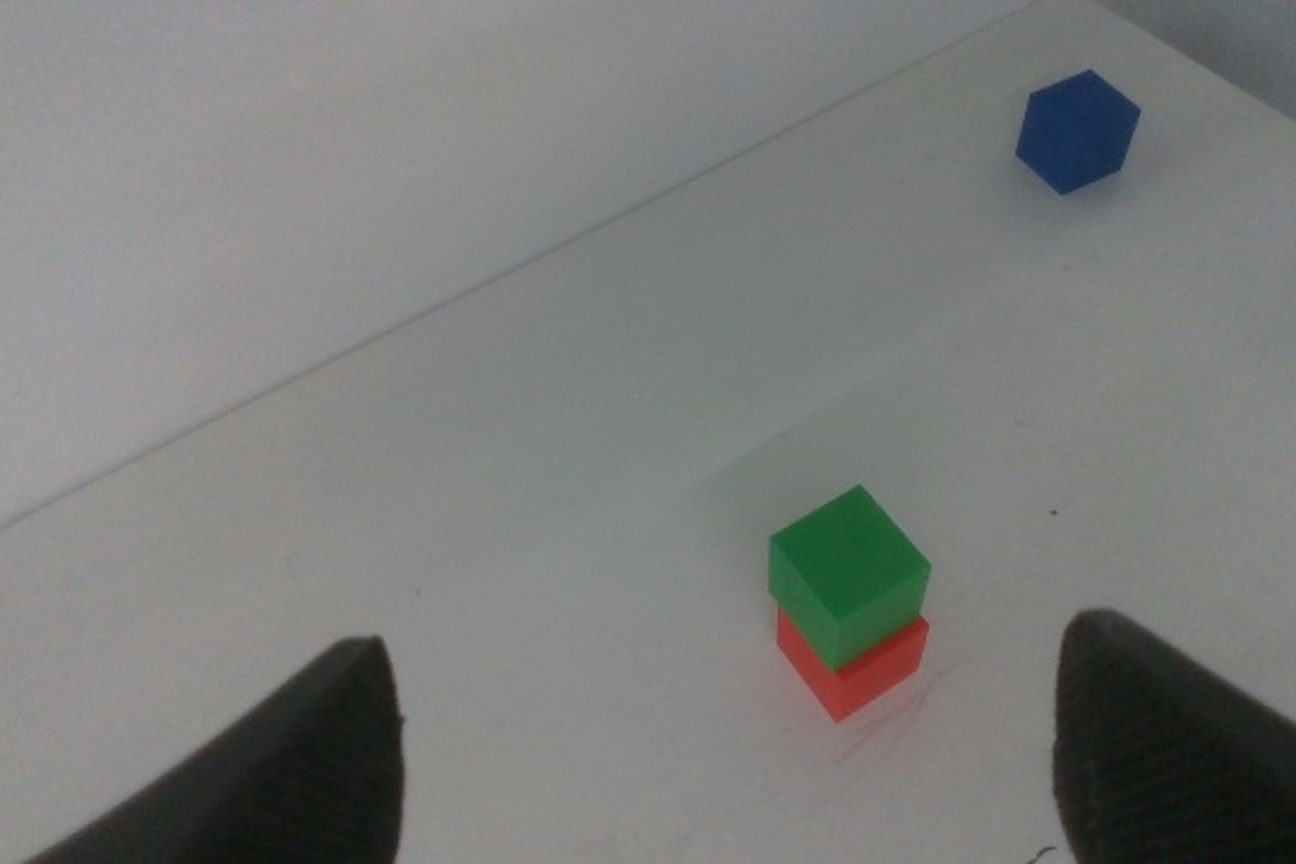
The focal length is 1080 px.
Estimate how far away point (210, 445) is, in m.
0.669
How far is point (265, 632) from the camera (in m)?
0.587
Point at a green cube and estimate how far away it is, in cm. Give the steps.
Pixel: (848, 565)
Edge pixels: (805, 518), (891, 633)
Apparent size = sqrt((891 - 805)^2 + (633 - 518)^2) = 144 px
Physical size: about 6.4 cm
Depth = focal length * physical size / apparent size = 1080 * 6.4 / 144 = 48.0 cm
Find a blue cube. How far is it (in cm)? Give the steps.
Pixel: (1081, 116)
Edge pixels: (1035, 92), (1120, 170)
Apparent size = sqrt((1120 - 1035)^2 + (170 - 92)^2) = 115 px
Physical size: about 7.8 cm
Depth = focal length * physical size / apparent size = 1080 * 7.8 / 115 = 73.3 cm
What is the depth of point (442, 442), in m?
0.656
